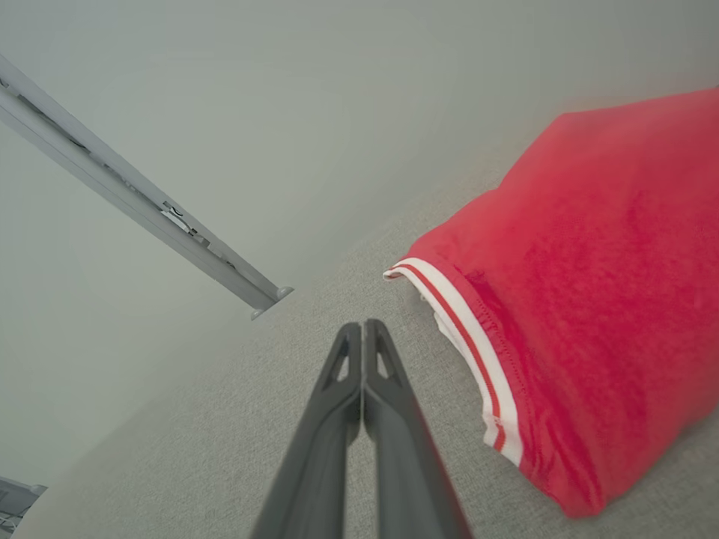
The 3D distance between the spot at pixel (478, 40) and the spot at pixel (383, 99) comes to 16.2 cm.
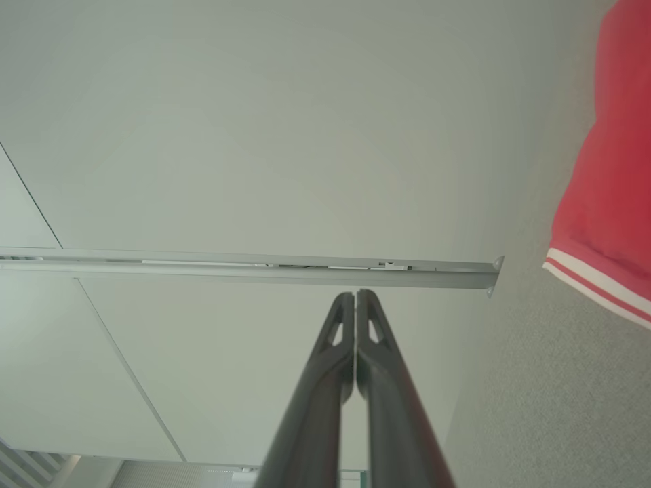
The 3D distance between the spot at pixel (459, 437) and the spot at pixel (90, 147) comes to 86.4 cm.
